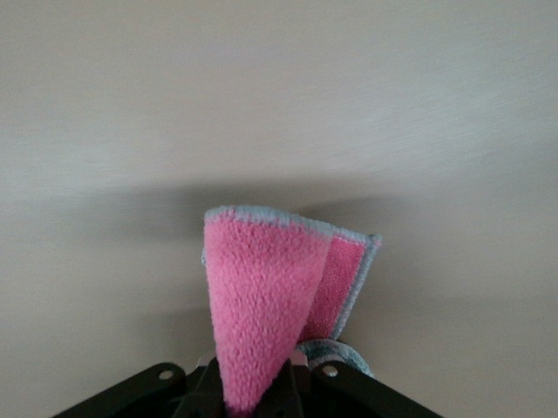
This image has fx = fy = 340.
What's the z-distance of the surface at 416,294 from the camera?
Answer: 16.4 cm
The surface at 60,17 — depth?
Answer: 17.3 cm
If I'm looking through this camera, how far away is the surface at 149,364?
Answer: 18.6 cm
